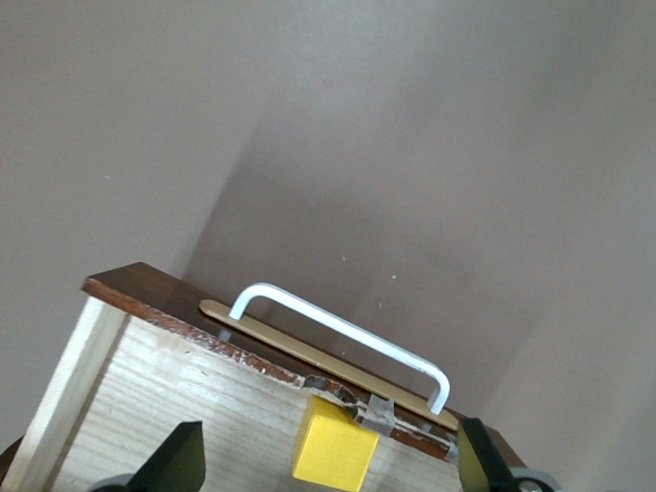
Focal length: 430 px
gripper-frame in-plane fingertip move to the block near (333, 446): 1 centimetre to the left / 7 centimetres down.
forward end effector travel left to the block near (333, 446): 12 centimetres.
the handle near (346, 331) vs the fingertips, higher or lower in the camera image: Higher.
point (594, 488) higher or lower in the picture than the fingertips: Lower.
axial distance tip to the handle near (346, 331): 14 centimetres.
